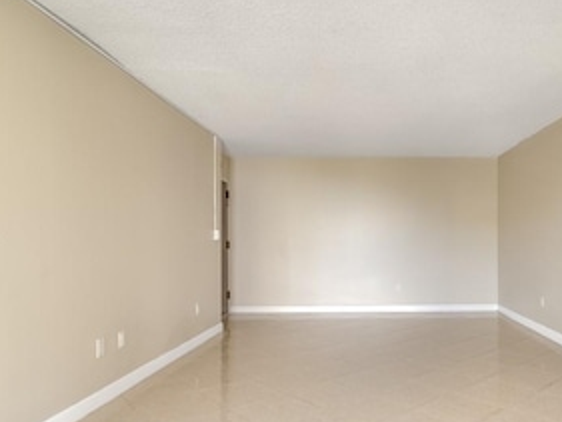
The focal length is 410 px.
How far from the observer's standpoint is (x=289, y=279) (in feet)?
21.3

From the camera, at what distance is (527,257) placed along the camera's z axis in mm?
4735

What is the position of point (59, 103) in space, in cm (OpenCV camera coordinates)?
(-120, -61, 287)

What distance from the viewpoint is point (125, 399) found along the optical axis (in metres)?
3.22

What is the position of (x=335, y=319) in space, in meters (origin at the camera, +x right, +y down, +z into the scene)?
(0.92, 1.60, 5.82)

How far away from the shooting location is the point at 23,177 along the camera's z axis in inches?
102

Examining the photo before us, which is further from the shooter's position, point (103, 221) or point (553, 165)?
point (553, 165)

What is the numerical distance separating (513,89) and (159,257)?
344 centimetres

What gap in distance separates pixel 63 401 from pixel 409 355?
9.17 feet

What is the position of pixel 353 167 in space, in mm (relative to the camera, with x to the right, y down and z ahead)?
(1295, -671, 6433)

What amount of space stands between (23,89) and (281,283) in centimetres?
450

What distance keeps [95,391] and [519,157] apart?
5.30 metres

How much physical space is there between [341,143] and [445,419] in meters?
3.87

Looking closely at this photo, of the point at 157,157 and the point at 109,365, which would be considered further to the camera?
the point at 157,157

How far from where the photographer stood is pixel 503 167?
5688mm

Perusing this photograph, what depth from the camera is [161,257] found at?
4.01m

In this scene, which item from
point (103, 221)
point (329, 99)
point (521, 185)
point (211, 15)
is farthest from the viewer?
point (521, 185)

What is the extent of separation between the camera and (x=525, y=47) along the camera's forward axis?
2494 mm

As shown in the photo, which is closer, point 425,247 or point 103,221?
point 103,221

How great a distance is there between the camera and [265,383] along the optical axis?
3.33 metres

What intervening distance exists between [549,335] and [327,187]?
3793mm

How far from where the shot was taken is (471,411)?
2.40 metres

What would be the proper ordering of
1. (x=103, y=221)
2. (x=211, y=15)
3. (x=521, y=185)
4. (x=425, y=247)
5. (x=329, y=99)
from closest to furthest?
(x=211, y=15), (x=103, y=221), (x=329, y=99), (x=521, y=185), (x=425, y=247)
